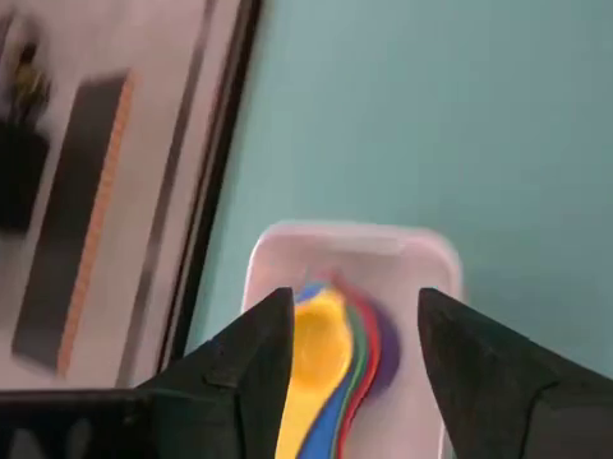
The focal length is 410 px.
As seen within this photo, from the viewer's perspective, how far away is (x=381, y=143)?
0.346 m

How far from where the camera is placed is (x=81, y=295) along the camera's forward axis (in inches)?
77.61

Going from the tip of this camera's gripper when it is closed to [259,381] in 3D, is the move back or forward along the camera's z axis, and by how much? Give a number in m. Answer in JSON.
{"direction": "back", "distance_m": 0.040}

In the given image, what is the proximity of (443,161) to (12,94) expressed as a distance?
333.0cm

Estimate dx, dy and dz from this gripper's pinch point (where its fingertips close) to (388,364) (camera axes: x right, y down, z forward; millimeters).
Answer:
(43, 72, 172)

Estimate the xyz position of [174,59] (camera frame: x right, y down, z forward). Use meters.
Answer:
(-0.652, -0.844, 2.067)

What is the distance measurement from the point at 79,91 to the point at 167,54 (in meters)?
0.666

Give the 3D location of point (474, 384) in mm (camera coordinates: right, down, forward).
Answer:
(30, 28, 73)

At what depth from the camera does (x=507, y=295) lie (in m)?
0.272

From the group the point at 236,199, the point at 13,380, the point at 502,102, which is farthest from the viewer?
the point at 13,380

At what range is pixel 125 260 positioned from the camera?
188.2 cm

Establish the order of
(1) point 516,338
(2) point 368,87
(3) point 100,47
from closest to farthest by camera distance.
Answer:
(1) point 516,338, (2) point 368,87, (3) point 100,47

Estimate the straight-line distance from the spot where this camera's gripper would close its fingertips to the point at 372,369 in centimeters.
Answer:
15.5

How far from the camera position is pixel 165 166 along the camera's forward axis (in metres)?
1.902

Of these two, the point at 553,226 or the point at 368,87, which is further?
the point at 368,87

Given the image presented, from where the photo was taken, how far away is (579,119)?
0.895 ft

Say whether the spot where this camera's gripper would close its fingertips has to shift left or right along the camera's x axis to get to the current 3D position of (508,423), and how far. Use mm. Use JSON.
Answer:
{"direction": "right", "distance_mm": 18}

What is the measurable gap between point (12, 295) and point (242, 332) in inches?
108.02

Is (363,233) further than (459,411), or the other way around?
(363,233)

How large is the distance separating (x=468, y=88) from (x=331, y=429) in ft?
0.866

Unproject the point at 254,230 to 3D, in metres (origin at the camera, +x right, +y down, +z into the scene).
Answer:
(-0.048, 0.001, 0.394)

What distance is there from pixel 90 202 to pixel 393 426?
7.120 ft

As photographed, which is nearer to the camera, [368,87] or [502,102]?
[502,102]

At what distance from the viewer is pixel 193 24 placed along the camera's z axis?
6.726 ft

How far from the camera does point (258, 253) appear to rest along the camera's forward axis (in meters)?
0.287

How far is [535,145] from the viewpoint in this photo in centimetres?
28.4

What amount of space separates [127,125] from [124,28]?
66.5cm
